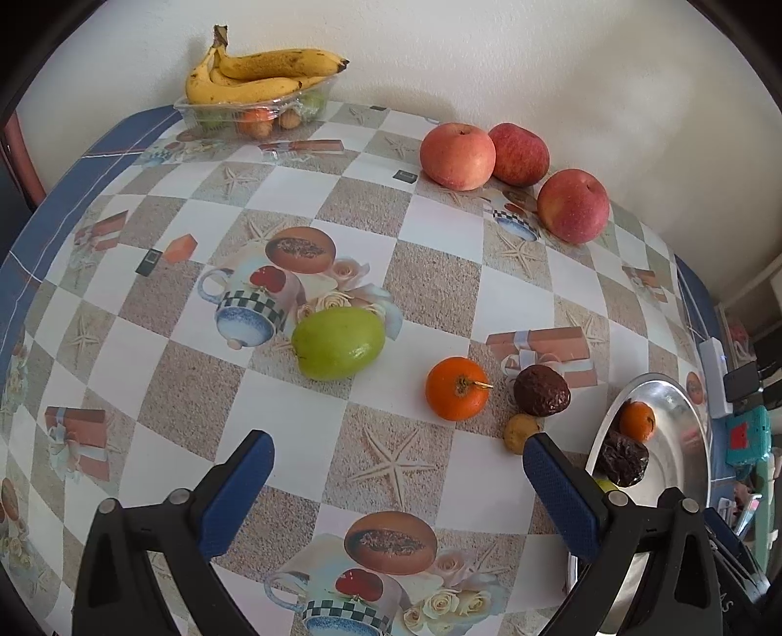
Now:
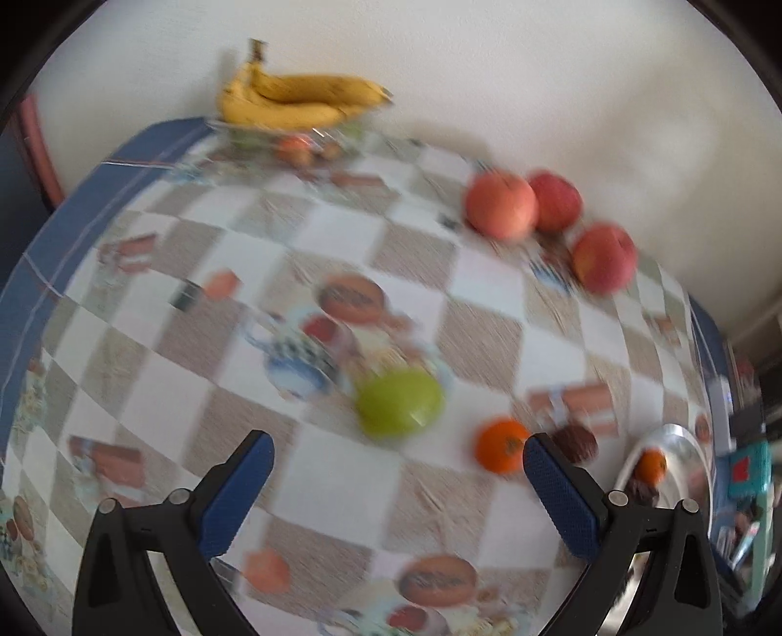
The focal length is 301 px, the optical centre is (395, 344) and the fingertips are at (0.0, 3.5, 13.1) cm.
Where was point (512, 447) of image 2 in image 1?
[464, 388]
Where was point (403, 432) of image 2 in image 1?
[345, 374]
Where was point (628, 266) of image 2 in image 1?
[600, 212]
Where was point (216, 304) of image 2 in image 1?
[176, 266]
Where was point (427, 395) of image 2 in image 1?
[364, 330]
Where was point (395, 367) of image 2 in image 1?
[337, 309]
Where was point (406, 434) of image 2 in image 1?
[349, 376]
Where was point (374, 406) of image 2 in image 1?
[308, 342]
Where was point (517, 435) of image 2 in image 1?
[470, 376]
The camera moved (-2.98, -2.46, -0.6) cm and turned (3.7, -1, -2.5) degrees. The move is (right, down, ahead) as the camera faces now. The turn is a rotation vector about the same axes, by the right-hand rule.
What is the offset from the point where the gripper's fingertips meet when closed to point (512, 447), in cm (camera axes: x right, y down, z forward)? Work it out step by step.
In image 1: (464, 388)
Lens distortion: too large to triangulate
Estimated depth ≈ 15.4 cm
Right of the camera ≈ 6.6 cm
Down from the camera ≈ 5.9 cm
Offset = (right, down, depth) − fingertips = (6.6, 5.9, 15.4) − (0.0, 3.5, 13.1) = (6.6, 2.4, 2.3) cm
If I closed now, would that point be between the fingertips? no
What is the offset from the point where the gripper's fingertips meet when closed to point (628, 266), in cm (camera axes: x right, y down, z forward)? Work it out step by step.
In image 1: (600, 212)
Lens distortion: too large to triangulate
Estimated depth ≈ 22.2 cm
Right of the camera ≈ 22.8 cm
Down from the camera ≈ -7.6 cm
Offset = (right, down, depth) − fingertips = (22.8, -7.6, 22.2) − (0.0, 3.5, 13.1) = (22.8, -11.1, 9.1) cm
If I closed now, would that point be between the fingertips? no
